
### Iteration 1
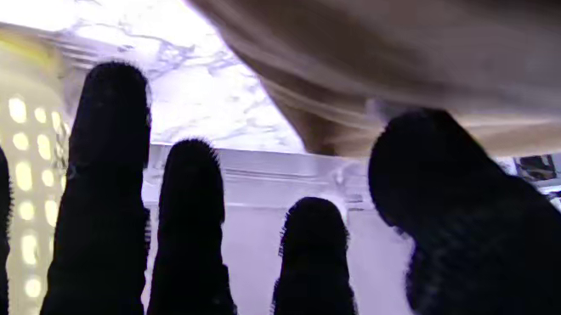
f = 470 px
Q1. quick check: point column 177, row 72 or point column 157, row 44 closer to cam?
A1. point column 157, row 44

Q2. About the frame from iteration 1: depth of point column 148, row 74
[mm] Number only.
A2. 318

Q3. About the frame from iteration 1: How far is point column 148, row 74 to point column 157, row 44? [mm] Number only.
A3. 50


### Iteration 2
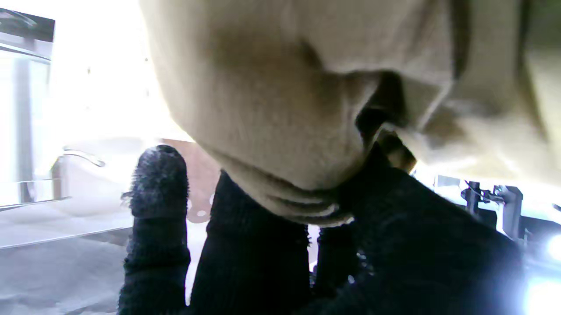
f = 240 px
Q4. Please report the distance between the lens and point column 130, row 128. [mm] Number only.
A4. 237

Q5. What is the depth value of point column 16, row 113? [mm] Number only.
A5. 345

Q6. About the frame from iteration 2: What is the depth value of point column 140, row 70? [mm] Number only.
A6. 235

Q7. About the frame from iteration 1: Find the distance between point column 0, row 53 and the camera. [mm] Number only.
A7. 212

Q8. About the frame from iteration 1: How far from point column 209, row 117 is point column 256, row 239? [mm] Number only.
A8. 301

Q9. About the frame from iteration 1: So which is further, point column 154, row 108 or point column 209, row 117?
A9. point column 209, row 117

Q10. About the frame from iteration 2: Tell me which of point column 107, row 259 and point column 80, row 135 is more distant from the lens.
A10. point column 107, row 259

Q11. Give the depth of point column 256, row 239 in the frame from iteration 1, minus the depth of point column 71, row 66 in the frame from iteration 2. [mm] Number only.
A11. 482

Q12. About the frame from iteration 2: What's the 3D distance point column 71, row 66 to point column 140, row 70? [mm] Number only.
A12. 67

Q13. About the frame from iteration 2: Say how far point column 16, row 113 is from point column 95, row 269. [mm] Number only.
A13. 270

